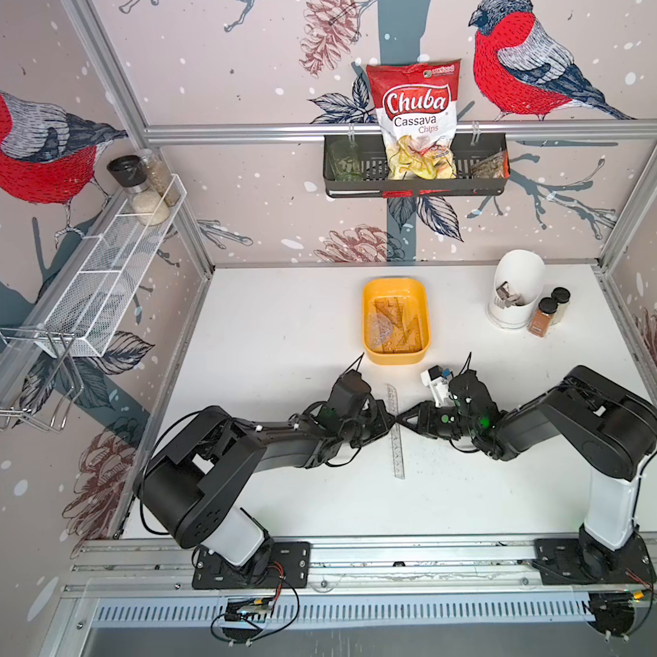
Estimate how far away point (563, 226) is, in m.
1.21
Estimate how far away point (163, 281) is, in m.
1.07
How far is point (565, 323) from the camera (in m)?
1.10
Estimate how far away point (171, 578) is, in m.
0.74
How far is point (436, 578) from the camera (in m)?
0.73
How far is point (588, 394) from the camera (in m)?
0.59
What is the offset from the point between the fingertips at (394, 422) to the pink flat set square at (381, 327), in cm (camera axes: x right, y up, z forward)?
-3.1, 19.3, 17.2
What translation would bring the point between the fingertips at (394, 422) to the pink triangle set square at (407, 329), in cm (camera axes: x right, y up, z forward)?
3.6, 18.7, 17.0
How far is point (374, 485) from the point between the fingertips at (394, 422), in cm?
13.5
